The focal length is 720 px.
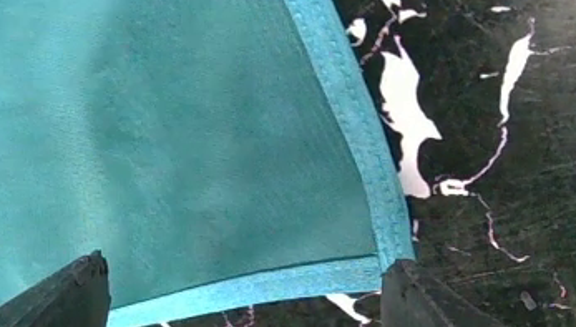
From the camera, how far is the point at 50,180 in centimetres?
18.4

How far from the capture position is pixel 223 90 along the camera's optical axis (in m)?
0.16

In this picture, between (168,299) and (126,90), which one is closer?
(126,90)

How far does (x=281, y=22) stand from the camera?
150 millimetres

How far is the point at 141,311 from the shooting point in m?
0.21

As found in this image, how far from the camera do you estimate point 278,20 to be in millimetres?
150

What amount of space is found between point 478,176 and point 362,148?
27 millimetres

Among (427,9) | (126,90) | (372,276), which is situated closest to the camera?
(427,9)

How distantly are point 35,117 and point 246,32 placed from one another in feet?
0.19

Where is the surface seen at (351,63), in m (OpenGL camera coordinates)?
(0.013, 0.021, -0.153)

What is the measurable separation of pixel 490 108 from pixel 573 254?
1.83 inches

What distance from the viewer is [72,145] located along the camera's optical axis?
177 millimetres

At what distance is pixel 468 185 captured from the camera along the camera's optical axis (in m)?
0.17

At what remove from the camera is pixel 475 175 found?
0.16 metres

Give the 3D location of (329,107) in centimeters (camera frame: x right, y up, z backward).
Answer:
(0.9, 1.2, -16.0)

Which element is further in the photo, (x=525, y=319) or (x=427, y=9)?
(x=525, y=319)

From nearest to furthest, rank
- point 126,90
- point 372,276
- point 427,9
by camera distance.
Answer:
point 427,9 → point 126,90 → point 372,276

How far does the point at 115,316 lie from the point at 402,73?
0.375 feet

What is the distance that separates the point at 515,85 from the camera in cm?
15.0

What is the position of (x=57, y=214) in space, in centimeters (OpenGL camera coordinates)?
(-6.2, -1.4, -19.1)

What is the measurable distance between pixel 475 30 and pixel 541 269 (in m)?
0.07

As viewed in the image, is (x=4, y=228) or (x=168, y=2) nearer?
(x=168, y=2)

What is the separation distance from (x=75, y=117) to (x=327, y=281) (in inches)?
2.99
